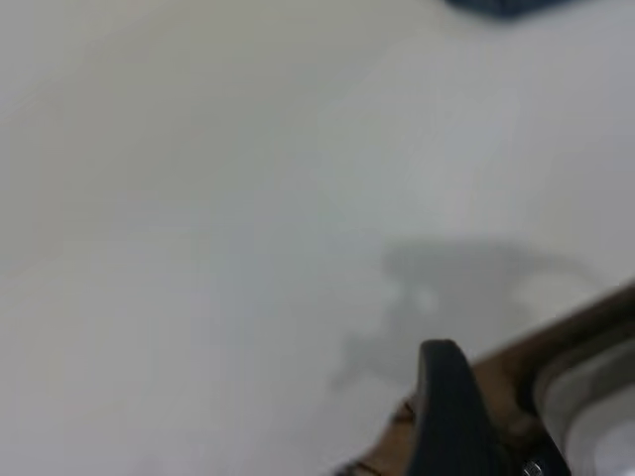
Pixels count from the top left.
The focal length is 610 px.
What distance is point (302, 146) from the camera at? (in m) Round it. Return JSON. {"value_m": 0.46}
So how far away from us is point (282, 155) in this picture? (in m) Round it. Return JSON. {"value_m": 0.46}
How far away from the viewer does point (106, 333) sit? (in m) Round it. Return JSON. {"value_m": 0.48}
